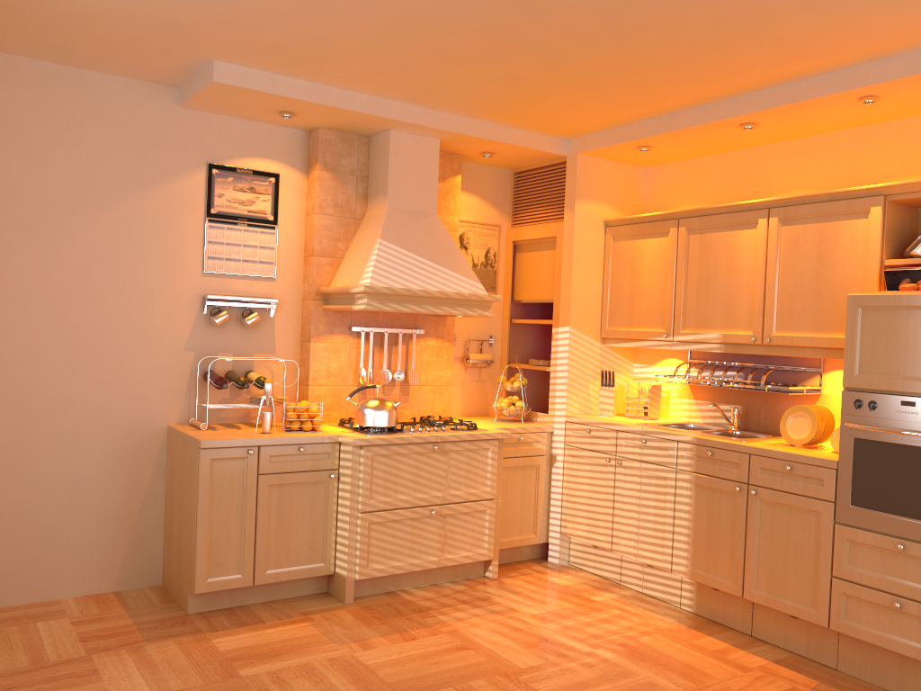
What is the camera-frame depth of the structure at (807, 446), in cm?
398.7
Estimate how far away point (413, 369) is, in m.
4.96
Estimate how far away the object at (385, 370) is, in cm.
486.1
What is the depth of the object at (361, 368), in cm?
476.7
